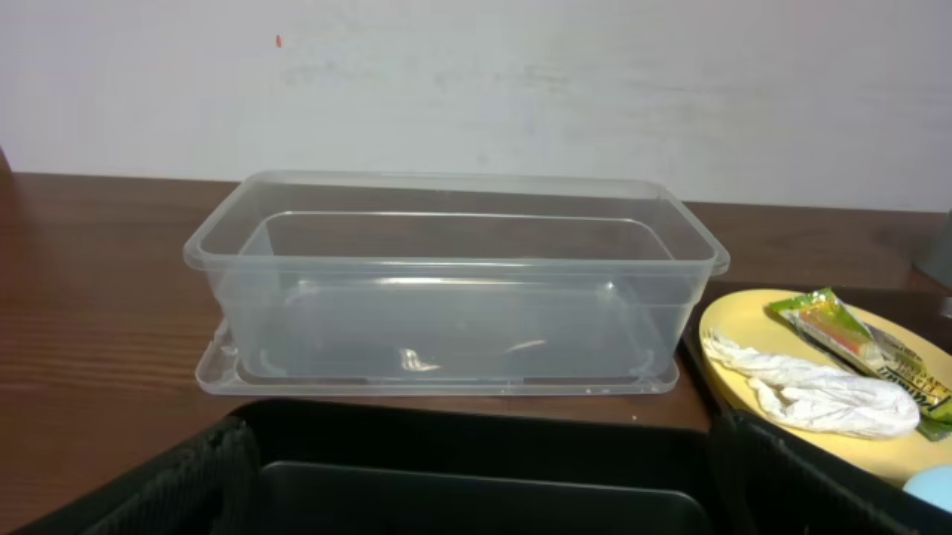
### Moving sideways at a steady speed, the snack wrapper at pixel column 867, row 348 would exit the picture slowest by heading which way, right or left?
left

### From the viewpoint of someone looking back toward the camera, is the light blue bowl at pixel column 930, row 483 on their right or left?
left

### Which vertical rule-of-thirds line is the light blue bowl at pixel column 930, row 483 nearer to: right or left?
right

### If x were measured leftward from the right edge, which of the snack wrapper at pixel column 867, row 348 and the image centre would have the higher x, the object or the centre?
the centre

